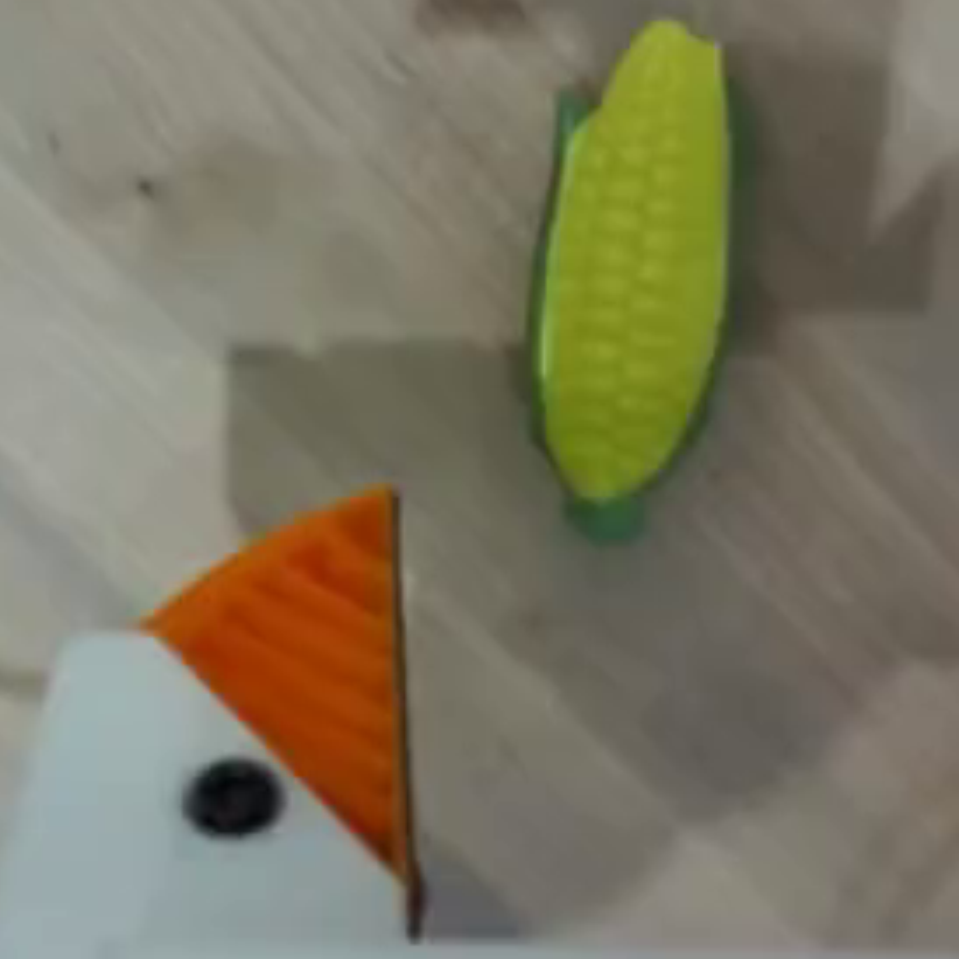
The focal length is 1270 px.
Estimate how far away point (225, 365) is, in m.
0.27
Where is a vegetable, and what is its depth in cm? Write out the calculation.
Location: (635, 271)
Edges: (619, 541), (642, 31)
Size in the image = √((642 - 619)² + (541 - 31)²) = 511 px
Real size ≈ 9.6 cm
Depth = focal length × real size / size in the image = 1270 × 9.6 / 511 = 23.9 cm
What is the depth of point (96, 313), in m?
0.26
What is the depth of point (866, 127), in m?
0.25
